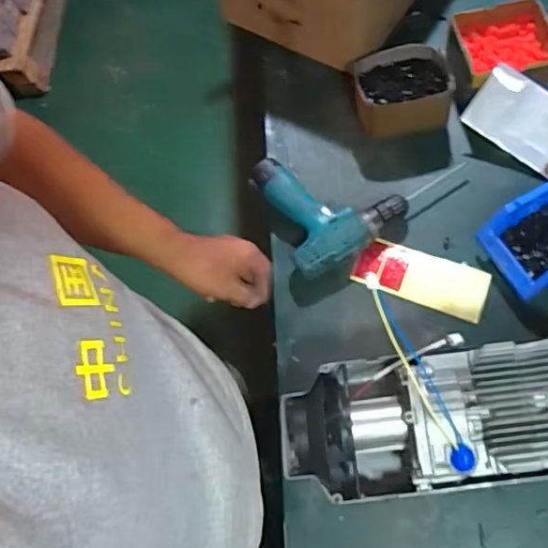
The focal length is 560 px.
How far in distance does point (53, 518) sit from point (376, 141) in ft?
2.50

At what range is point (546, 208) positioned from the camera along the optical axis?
0.76 metres

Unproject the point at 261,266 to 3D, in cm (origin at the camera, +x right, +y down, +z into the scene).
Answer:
(-1.3, -1.1, 67.8)

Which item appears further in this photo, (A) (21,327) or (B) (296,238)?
(B) (296,238)

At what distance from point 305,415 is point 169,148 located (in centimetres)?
134.0

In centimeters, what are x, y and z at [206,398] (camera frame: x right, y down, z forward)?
(-4.2, 7.9, 38.4)

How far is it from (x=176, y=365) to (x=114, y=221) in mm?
213

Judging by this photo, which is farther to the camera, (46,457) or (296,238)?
(296,238)

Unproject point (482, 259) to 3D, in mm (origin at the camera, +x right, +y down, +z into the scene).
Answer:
(302, -21, 773)

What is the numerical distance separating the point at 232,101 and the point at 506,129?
1.09 m

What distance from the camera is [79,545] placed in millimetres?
237

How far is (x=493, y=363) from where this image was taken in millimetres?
552

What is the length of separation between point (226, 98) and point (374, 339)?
119.3 centimetres

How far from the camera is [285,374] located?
773 mm

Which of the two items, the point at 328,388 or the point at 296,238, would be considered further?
the point at 296,238

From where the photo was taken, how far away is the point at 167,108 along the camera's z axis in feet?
5.83

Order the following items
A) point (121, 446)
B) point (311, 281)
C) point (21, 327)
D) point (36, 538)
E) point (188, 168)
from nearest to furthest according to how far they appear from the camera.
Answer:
point (36, 538), point (21, 327), point (121, 446), point (311, 281), point (188, 168)

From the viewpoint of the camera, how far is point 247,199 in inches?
69.46

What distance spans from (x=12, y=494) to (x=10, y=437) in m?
0.02

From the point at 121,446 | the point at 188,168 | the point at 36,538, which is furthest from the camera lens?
the point at 188,168

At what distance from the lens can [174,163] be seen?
176.7 centimetres

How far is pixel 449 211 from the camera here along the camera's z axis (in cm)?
81.4

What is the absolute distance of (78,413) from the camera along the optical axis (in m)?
0.25
